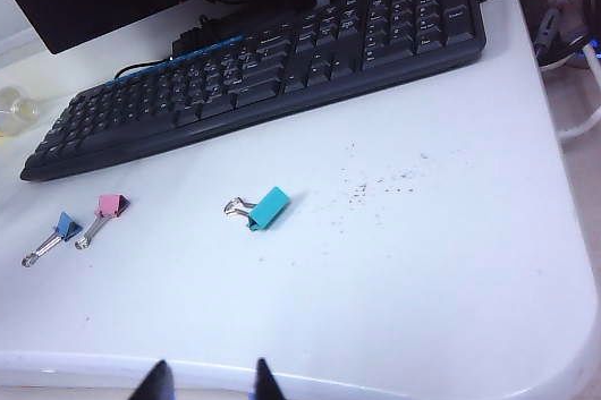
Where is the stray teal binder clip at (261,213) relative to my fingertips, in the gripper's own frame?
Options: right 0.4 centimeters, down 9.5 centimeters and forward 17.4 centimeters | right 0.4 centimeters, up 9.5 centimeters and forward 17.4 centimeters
right 0.4 centimeters, down 9.5 centimeters and forward 17.4 centimeters
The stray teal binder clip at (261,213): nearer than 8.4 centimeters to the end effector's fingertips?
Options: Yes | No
No
